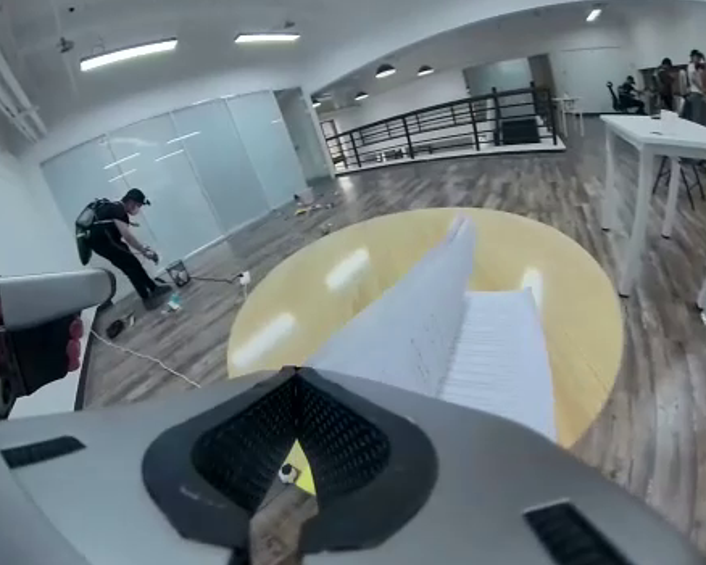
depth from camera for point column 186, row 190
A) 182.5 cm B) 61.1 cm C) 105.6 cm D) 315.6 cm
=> D
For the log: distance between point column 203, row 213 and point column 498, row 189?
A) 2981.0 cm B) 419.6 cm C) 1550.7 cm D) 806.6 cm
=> B
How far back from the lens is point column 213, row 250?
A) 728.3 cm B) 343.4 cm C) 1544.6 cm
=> B
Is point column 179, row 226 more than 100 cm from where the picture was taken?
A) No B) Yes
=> B
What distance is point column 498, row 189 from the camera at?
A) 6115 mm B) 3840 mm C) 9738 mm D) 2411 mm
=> D
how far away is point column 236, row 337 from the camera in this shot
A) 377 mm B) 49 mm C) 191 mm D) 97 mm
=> A
